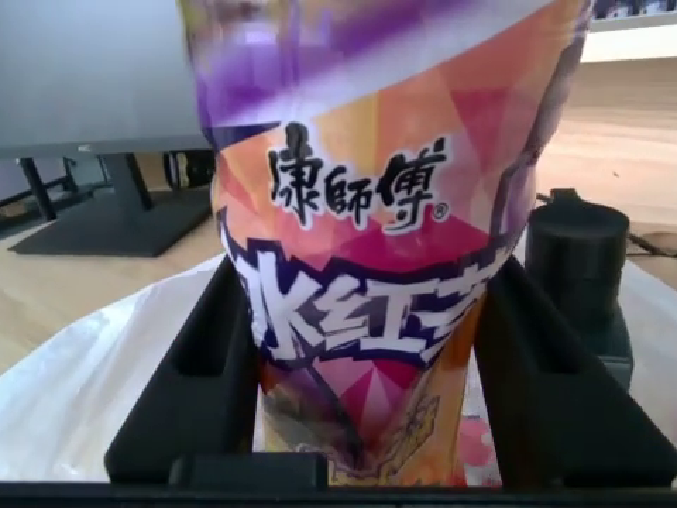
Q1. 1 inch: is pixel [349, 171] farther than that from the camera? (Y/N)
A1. Y.

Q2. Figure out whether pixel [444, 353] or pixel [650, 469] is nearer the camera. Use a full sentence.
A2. Pixel [650, 469] and pixel [444, 353] differ in depth, and the closer of them is pixel [650, 469].

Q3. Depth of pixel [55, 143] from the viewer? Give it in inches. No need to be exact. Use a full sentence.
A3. Relative to the camera, pixel [55, 143] sits at a depth of 23 inches.

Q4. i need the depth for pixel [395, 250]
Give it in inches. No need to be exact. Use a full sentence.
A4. The estimated depth of pixel [395, 250] from the camera is 3 inches.

